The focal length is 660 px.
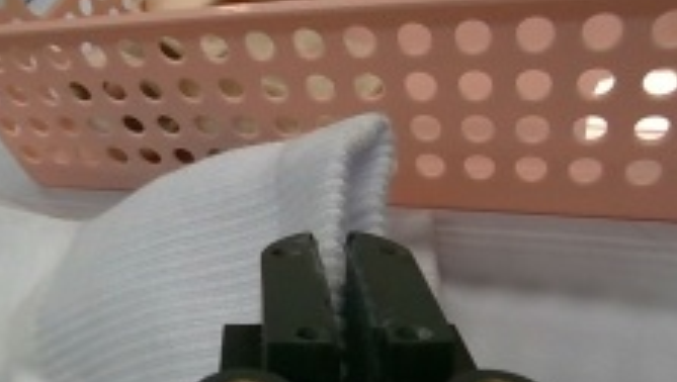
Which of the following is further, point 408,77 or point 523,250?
point 523,250

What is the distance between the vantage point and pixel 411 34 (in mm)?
181

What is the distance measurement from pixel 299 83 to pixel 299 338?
13.6 cm

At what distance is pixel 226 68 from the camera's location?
0.205 metres

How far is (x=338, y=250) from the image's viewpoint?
113 millimetres

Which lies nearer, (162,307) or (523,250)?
(162,307)

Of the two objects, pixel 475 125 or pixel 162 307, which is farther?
pixel 475 125

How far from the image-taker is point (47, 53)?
21.8cm

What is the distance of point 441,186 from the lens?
22.1 centimetres

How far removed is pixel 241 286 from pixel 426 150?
0.097 meters

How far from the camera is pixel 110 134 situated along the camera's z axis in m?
0.243

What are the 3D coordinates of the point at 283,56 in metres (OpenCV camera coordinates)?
(-0.016, -0.039, 0.196)

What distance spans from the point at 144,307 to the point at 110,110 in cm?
11.1

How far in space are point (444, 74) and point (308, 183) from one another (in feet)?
0.269

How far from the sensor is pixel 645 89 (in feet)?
0.585

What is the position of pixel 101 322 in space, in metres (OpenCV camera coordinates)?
(-0.058, 0.032, 0.154)

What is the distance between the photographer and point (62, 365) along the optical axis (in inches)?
6.39

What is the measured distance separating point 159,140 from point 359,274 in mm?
164

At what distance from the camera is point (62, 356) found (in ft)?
0.533

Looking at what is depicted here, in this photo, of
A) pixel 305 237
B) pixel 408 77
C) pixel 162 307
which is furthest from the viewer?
pixel 408 77

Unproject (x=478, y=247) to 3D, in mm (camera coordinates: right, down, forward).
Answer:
(44, 18, 217)

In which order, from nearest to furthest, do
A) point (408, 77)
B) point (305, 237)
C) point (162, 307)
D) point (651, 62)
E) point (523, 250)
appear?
1. point (305, 237)
2. point (162, 307)
3. point (651, 62)
4. point (408, 77)
5. point (523, 250)
